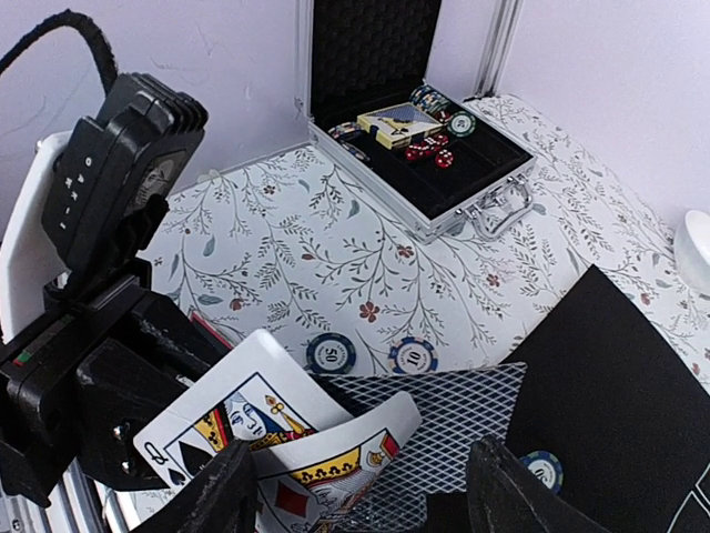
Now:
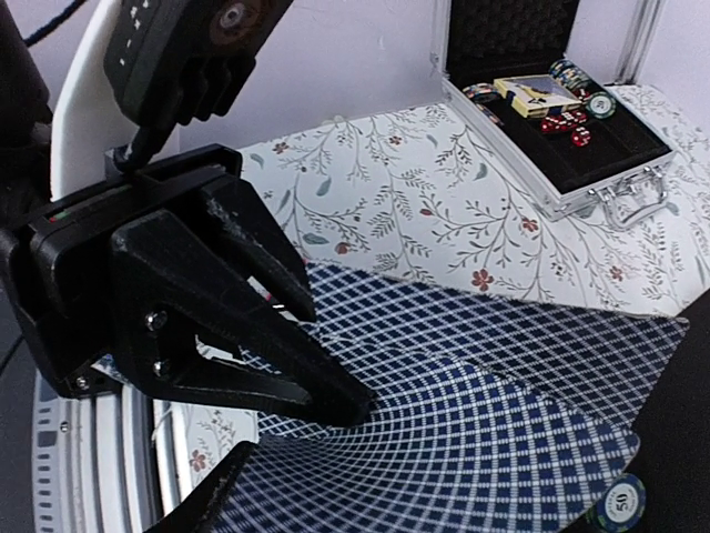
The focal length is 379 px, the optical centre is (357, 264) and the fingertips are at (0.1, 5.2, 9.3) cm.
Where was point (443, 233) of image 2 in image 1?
[326, 274]
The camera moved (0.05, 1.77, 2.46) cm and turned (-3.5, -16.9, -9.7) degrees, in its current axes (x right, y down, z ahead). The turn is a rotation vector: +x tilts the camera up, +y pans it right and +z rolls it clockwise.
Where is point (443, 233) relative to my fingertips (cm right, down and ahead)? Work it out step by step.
Same point in image 1: (326, 274)
Lens distortion: small
Corrected for the turn = (326, 274) rotated by (3.5, 16.9, 9.7) degrees = (439, 255)
Disparity in y = 255 − 233 = 22 px
Pixels from centre = 255 − 264 = -9 px
Depth = (focal length × move down − pixels from centre × move ahead) / disparity = (379 × 1.77 − (-9) × 2.46) / 22 = (670.83 − (-22.14)) / 22 = 692.97 / 22 = 31.5 cm
Right of the camera ≈ 7.3 cm
Down from the camera ≈ -2.6 cm
From the fingertips = (right, down, depth) − fingertips = (7.3, -2.6, 31.5) − (0.1, 5.2, 9.3) = (7.2, -7.8, 22.2) cm
Between the fingers? no
